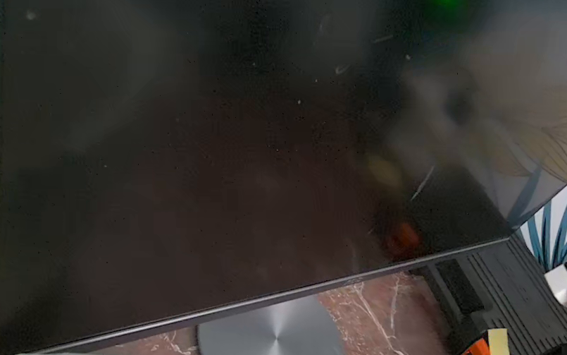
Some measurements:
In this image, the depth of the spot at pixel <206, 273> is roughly 320mm.
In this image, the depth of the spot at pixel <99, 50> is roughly 174mm.
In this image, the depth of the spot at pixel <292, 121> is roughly 249mm.
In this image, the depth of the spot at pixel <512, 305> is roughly 728mm.
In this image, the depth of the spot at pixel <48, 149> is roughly 194mm.
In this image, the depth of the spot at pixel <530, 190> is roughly 529mm.
